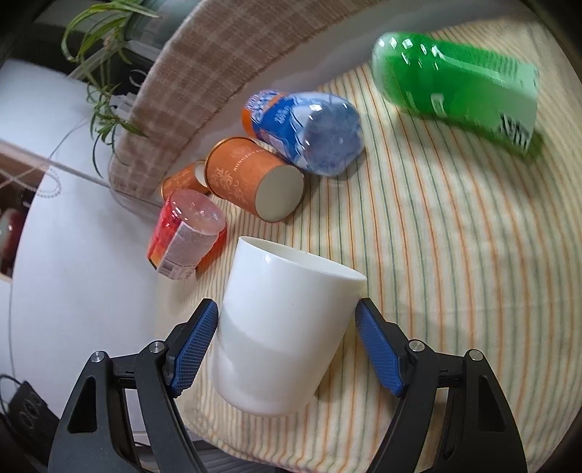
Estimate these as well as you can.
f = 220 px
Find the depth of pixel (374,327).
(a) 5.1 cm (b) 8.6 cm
b
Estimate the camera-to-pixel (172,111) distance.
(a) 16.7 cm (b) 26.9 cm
b
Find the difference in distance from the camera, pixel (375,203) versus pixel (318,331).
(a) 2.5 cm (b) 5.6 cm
b
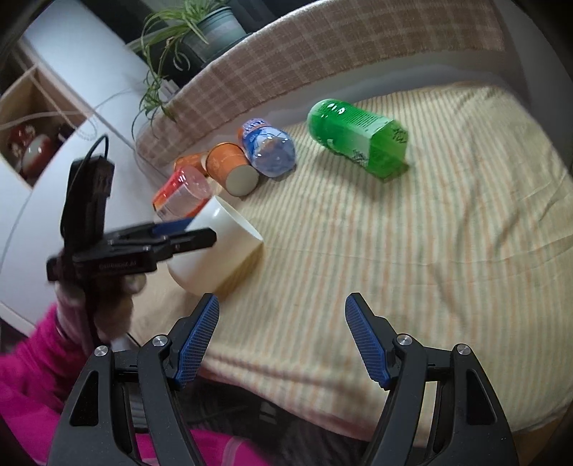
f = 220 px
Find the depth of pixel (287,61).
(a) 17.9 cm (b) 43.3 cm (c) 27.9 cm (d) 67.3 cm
c
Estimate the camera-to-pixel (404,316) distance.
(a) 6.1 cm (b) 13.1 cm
b
